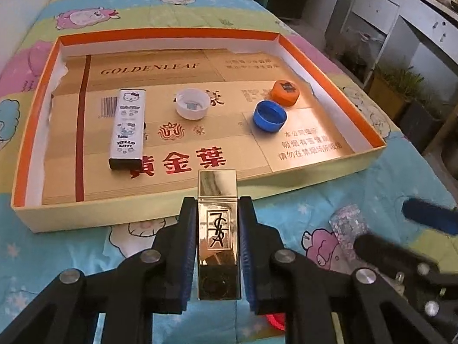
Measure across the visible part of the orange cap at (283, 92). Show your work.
Physical size ≈ 2.9 cm
Edges: (273, 87), (297, 99)
Size in pixels = sqrt((297 - 273)^2 + (99 - 87)^2) = 27 px
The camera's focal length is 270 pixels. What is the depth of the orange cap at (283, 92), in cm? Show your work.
Depth = focal length * physical size / size in pixels = 270 * 2.9 / 27 = 29.0 cm
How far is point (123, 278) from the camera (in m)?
0.069
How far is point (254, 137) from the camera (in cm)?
23.5
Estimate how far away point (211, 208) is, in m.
0.114
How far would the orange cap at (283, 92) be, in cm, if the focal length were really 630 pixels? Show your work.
Depth = focal length * physical size / size in pixels = 630 * 2.9 / 27 = 67.7 cm
